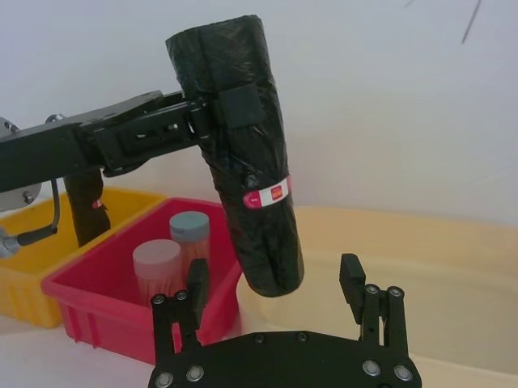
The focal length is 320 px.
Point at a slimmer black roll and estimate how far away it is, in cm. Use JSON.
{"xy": [218, 56], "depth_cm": 14.4}
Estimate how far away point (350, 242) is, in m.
0.463
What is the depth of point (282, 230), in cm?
18.6
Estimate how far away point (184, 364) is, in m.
0.104
